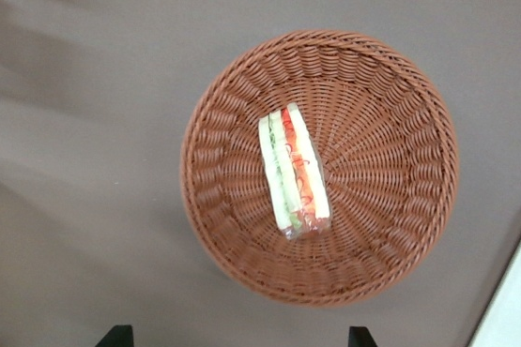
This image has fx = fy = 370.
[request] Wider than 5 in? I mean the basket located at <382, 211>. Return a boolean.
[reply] True
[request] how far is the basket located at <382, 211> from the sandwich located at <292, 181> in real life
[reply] 14.7 cm
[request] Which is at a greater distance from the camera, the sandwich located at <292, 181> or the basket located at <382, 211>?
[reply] The basket
